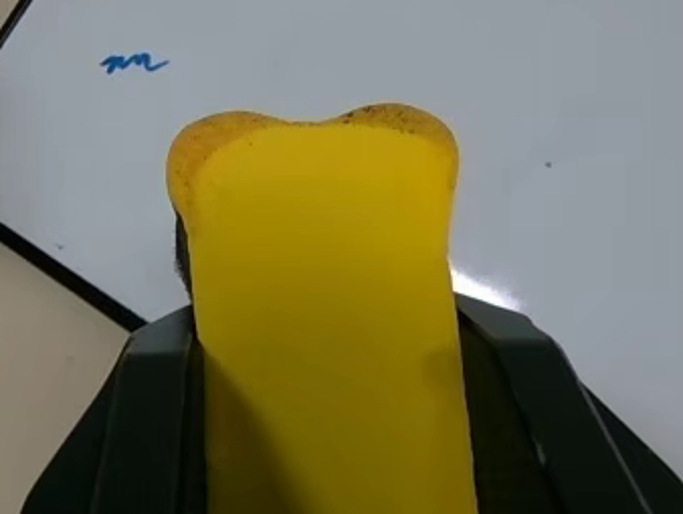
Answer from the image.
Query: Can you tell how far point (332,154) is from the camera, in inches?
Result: That's 3.7 in.
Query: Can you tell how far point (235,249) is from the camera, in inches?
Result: That's 3.5 in.
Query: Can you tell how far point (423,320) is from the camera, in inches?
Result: That's 3.5 in.
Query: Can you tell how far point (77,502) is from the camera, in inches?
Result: That's 2.5 in.
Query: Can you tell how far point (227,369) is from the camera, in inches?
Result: That's 3.2 in.
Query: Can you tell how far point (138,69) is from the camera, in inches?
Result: That's 8.4 in.
